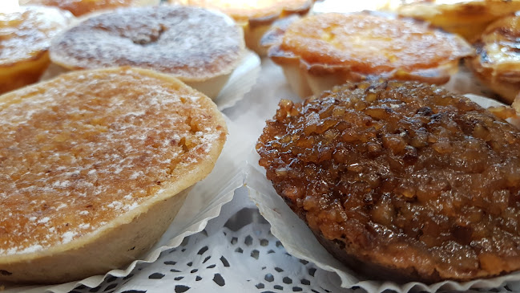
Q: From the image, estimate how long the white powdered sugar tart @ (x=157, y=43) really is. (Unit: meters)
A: It's 0.073 m long.
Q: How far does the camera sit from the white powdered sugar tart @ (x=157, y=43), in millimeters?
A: Estimated at 227 mm.
